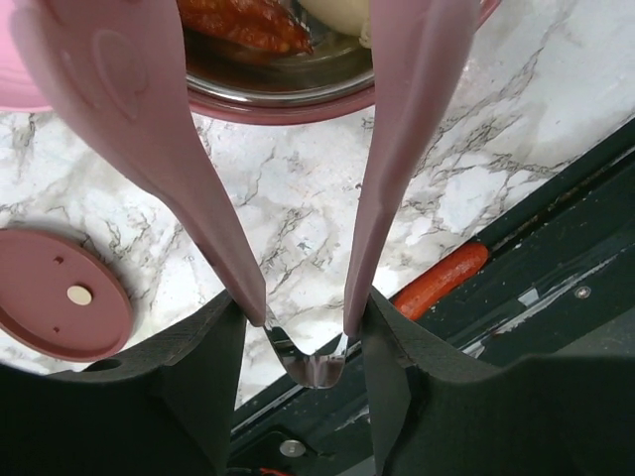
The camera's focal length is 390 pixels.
depth at the spot at pixel x=598, y=85 (inches) ... 10.0
the spot at pixel x=277, y=120 distance from lens (inches) ... 4.8
the round dusty-red steel-lined bowl @ x=299, y=99-the spot at pixel x=44, y=331 closer to camera ... round dusty-red steel-lined bowl @ x=299, y=99
camera-to-spot at pixel x=313, y=172 distance (inches) ... 11.4
the round dusty-red steel-lined bowl @ x=299, y=99 to the spot at pixel x=507, y=212 dist (inches) ... 9.5
